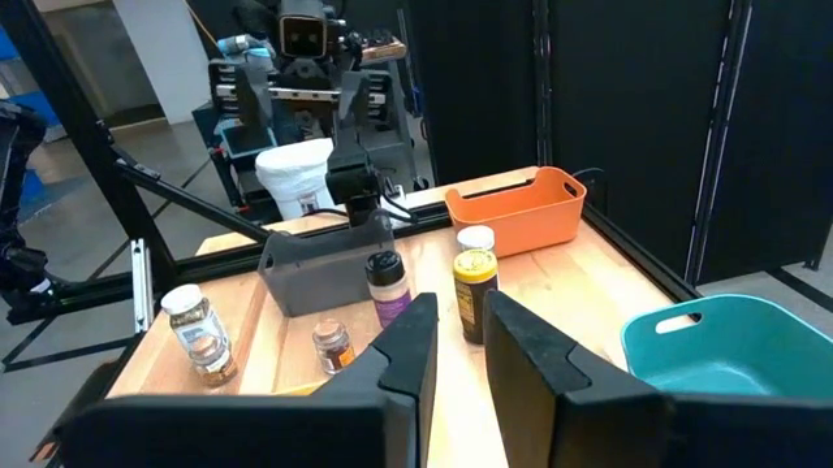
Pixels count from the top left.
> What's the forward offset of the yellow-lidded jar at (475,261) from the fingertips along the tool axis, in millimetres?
327mm.
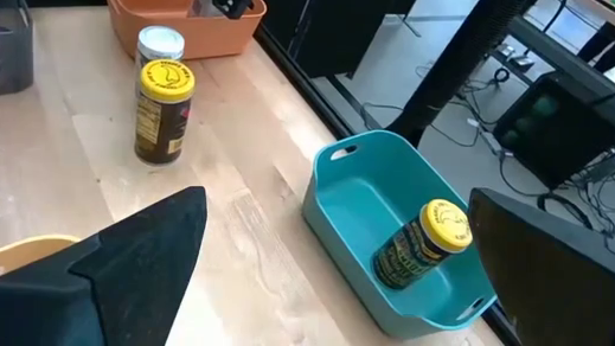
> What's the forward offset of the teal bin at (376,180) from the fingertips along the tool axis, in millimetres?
337mm.
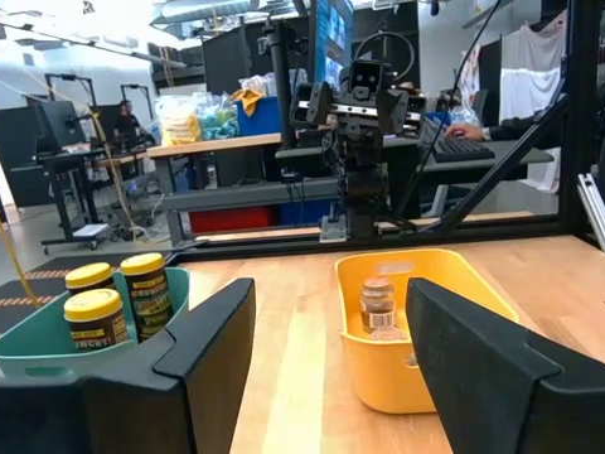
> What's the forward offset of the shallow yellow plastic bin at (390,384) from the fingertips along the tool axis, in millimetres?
169mm.
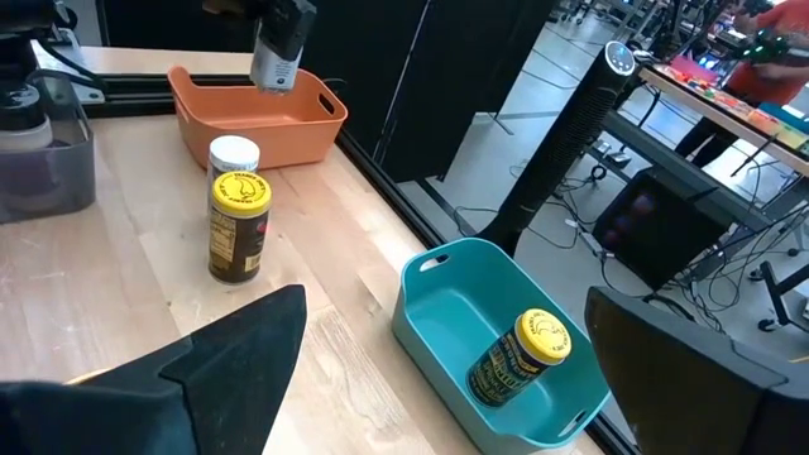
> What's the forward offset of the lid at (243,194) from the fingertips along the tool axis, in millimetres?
243mm.
